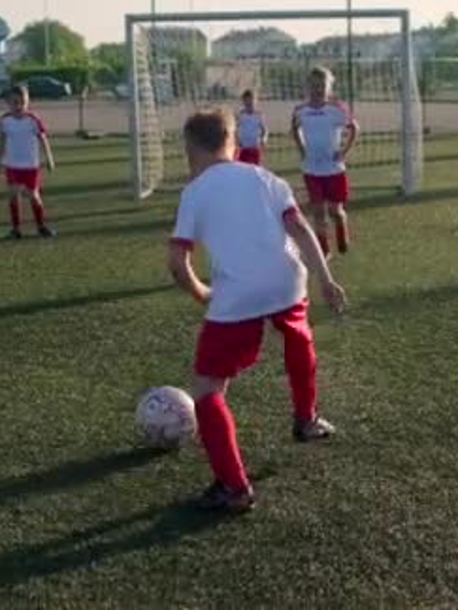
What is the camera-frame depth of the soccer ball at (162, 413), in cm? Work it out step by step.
Edge pixels: (166, 385), (166, 448)
Physical size across the line of sight ≈ 30.3 cm
Apparent size = 448 − 385 = 63 px
Focal length ≈ 1100 px
Distance from the camera = focal length × physical size ÷ apparent size = 1100 × 30.3 ÷ 63 = 529.0 cm
